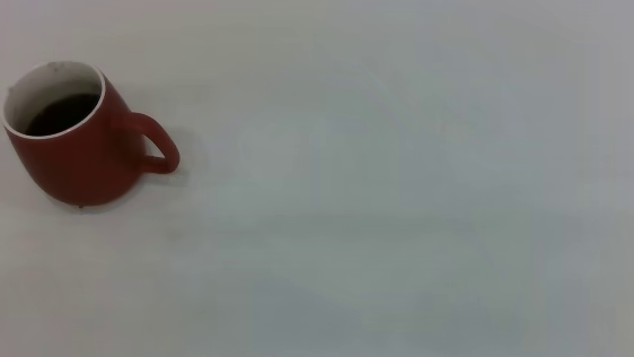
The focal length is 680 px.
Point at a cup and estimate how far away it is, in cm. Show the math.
Position in the image: (68, 160)
Edges: (21, 161), (127, 108)
Apparent size = sqrt((127 - 21)^2 + (161 - 108)^2) = 119 px
Physical size ≈ 8.7 cm
Distance = focal length * physical size / apparent size = 680 * 8.7 / 119 = 49.7 cm
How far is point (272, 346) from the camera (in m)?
0.505
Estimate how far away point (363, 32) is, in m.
0.657
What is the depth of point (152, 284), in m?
0.532
